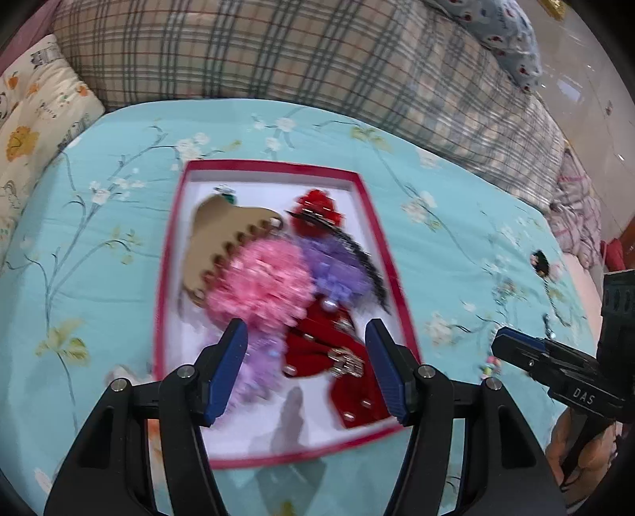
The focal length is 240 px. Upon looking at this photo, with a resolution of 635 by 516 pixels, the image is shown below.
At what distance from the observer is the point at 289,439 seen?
15.0 cm

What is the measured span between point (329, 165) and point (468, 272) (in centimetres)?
25.6

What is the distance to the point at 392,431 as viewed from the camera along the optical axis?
15.3 cm

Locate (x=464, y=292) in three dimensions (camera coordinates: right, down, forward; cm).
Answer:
(22.0, 4.6, 28.4)

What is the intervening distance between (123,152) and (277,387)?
1.078ft

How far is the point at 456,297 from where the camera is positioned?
0.906 ft

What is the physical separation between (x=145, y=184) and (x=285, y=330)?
223 mm

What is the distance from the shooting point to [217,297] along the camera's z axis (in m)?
0.164

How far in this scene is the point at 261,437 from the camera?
0.146 metres

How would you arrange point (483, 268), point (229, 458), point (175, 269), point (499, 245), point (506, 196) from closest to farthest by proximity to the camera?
point (229, 458) < point (175, 269) < point (483, 268) < point (499, 245) < point (506, 196)

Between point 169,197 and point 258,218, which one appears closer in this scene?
point 258,218

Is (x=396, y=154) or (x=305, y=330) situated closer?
(x=305, y=330)

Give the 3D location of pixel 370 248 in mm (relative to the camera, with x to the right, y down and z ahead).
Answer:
(72, -12, 263)

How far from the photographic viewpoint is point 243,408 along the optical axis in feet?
0.510

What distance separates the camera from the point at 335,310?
196mm

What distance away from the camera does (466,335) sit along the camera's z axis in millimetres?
248

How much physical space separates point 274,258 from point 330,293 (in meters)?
0.054

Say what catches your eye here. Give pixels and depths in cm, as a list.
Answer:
- blue floral bedspread (99, 246): 18.3 cm
